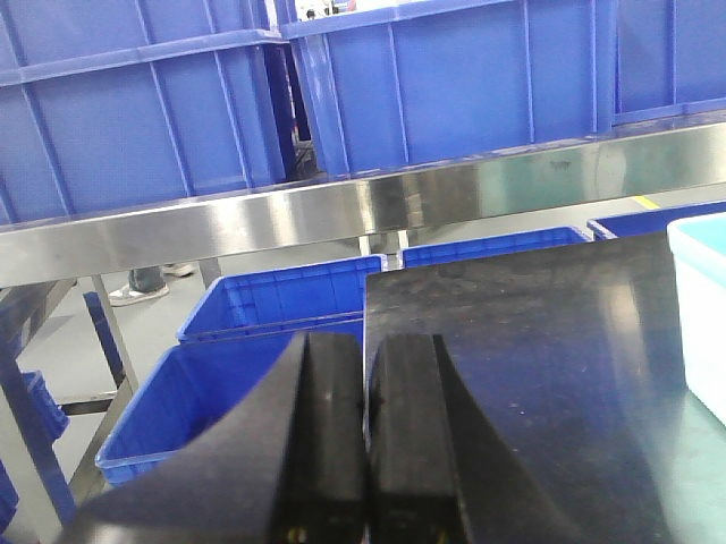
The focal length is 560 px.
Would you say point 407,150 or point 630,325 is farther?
point 407,150

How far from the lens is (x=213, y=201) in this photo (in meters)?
0.574

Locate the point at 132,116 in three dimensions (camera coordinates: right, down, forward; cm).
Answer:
(-23.0, -13.7, 59.3)

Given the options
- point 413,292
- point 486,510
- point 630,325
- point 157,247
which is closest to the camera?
point 486,510

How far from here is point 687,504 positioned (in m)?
0.270

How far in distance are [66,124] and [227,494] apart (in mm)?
624

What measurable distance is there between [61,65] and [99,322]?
96.3cm

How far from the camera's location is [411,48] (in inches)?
22.64

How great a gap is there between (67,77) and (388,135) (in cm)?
33.6

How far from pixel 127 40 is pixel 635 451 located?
56.6 centimetres

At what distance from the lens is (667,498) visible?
10.87 inches

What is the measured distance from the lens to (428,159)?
610 millimetres

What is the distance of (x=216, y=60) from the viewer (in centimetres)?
57.4

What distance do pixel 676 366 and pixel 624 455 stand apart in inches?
3.84

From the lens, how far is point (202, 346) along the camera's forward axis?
41.93 inches

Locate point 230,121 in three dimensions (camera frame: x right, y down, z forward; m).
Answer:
(-0.127, -0.131, 0.591)

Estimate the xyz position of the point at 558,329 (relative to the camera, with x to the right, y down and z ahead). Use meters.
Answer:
(0.160, 0.065, 0.437)

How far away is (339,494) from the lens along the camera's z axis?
78mm

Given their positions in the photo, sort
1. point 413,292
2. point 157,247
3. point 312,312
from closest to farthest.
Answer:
point 413,292
point 157,247
point 312,312

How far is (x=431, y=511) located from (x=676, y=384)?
13.56 inches

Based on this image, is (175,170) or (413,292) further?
(175,170)

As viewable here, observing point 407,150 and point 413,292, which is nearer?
point 413,292

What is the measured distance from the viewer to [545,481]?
0.299 meters
